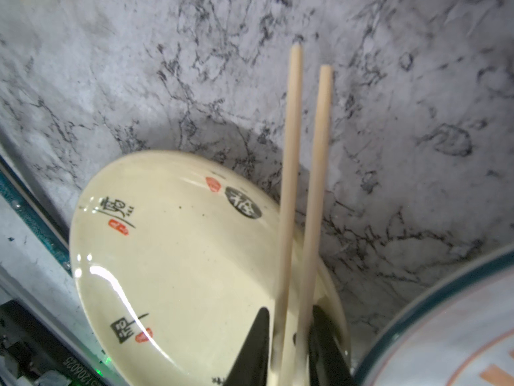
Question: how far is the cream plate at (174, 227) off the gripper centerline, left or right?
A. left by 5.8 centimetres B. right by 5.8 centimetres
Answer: A.

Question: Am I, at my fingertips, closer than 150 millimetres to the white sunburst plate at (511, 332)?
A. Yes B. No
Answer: A.

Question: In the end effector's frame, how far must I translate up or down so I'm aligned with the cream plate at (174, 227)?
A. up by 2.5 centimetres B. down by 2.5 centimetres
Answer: A.

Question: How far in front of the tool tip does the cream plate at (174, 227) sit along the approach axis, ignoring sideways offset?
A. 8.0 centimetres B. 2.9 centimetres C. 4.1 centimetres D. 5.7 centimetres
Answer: B.

